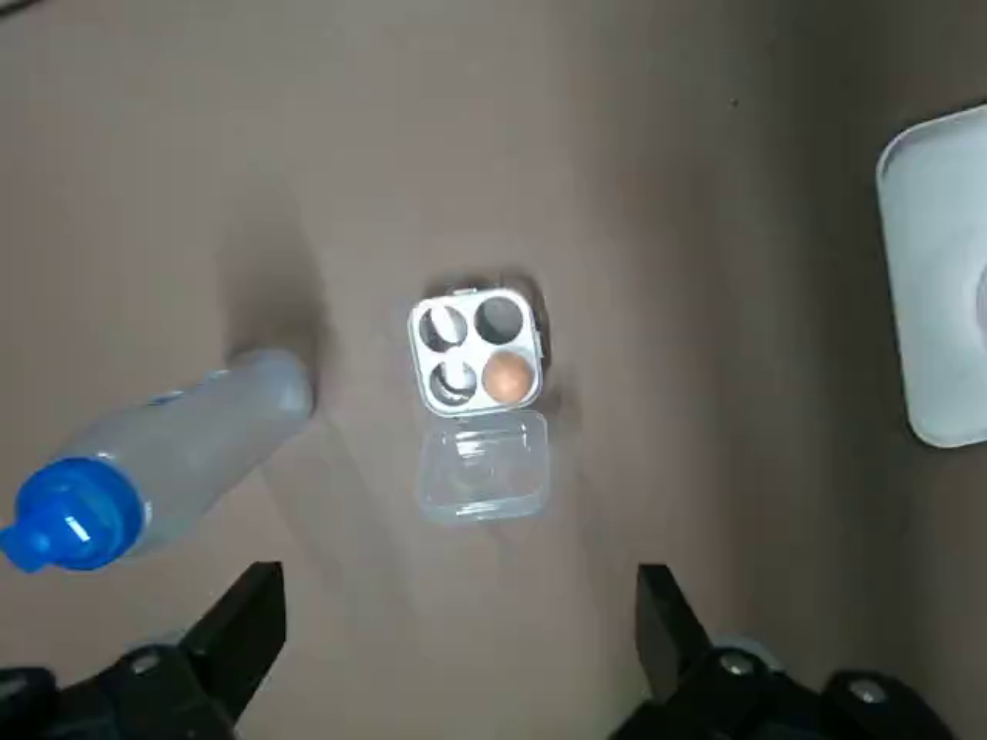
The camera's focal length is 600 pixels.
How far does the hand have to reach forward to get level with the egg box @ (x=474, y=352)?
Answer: Counting only the direction the gripper points, the egg box @ (x=474, y=352) is ahead of the jaw tips by 35.3 centimeters.
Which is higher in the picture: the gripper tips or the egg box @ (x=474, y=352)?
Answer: In the picture, the egg box @ (x=474, y=352) appears higher than the gripper tips.
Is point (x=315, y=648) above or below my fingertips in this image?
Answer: Point (x=315, y=648) appears below the fingertips in the image.
